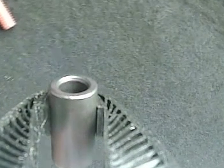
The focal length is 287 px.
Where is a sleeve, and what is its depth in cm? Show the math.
Location: (70, 131)
Endpoints: (49, 123), (96, 123)
Apparent span = 96 - 49 = 47 px
Physical span ≈ 2.0 cm
Depth = focal length × physical span / apparent span = 287 × 2.0 / 47 = 12.2 cm
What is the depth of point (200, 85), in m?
0.217
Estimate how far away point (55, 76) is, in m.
0.197
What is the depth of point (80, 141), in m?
0.122
